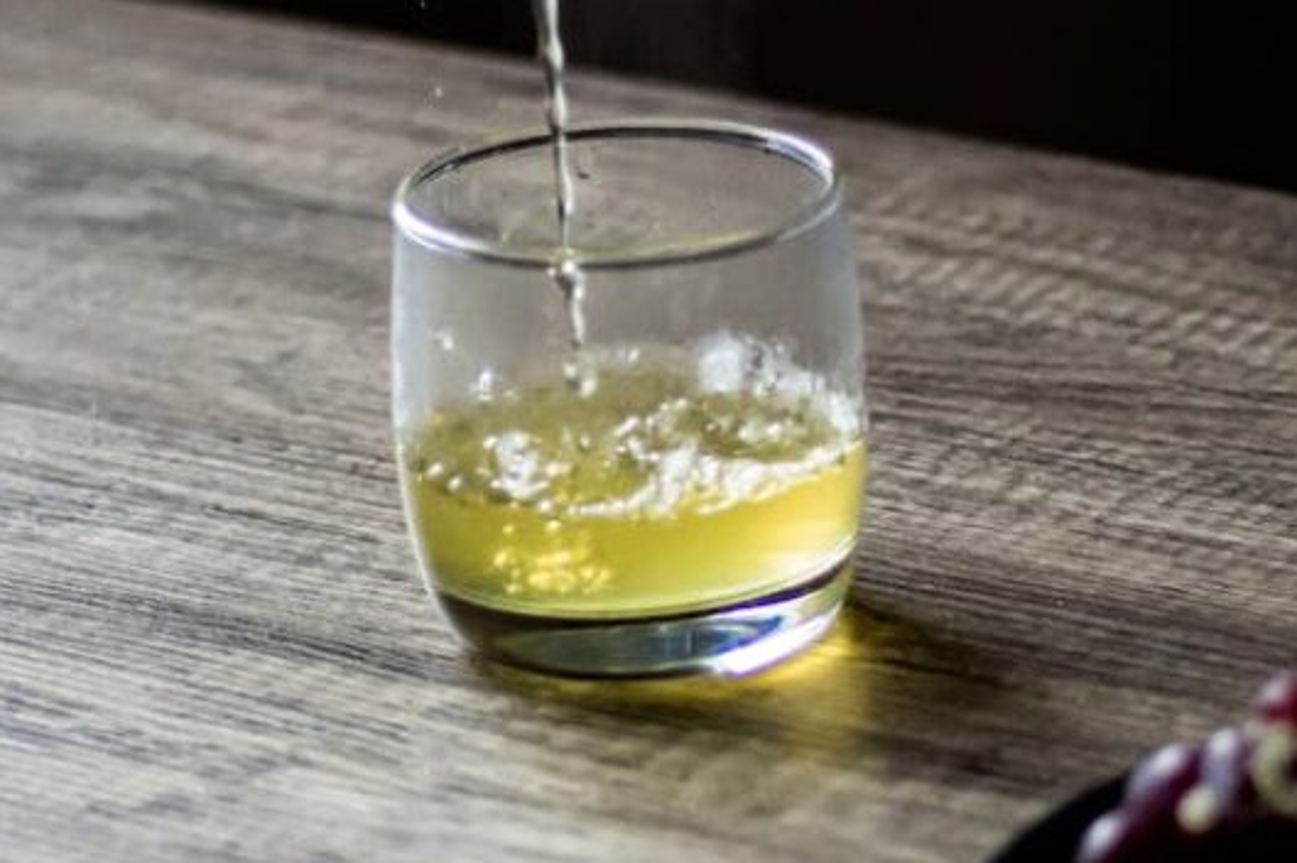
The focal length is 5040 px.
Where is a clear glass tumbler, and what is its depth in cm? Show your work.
Position in the image: (641, 410)
Endpoints: (611, 126), (655, 675)
Apparent size = sqrt((655 - 611)**2 + (675 - 126)**2) = 551 px
Physical size ~ 9.3 cm
Depth = focal length * physical size / apparent size = 5040 * 9.3 / 551 = 85.1 cm
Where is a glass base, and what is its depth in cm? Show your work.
Position in the image: (660, 636)
Endpoints: (459, 636), (832, 621)
Apparent size = sqrt((832 - 459)**2 + (636 - 621)**2) = 373 px
Physical size ~ 6.3 cm
Depth = focal length * physical size / apparent size = 5040 * 6.3 / 373 = 85.1 cm
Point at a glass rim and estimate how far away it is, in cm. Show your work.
Position in the image: (626, 128)
Endpoints: (391, 207), (837, 177)
Apparent size = sqrt((837 - 391)**2 + (207 - 177)**2) = 447 px
Physical size ~ 7.6 cm
Depth = focal length * physical size / apparent size = 5040 * 7.6 / 447 = 85.7 cm
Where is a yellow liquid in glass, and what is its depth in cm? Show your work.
Position in the image: (638, 489)
Endpoints: (413, 513), (864, 464)
Apparent size = sqrt((864 - 413)**2 + (513 - 464)**2) = 454 px
Physical size ~ 7.6 cm
Depth = focal length * physical size / apparent size = 5040 * 7.6 / 454 = 84.4 cm
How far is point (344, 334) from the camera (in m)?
1.01
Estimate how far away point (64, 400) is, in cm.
98.1
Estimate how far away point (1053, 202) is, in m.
1.06
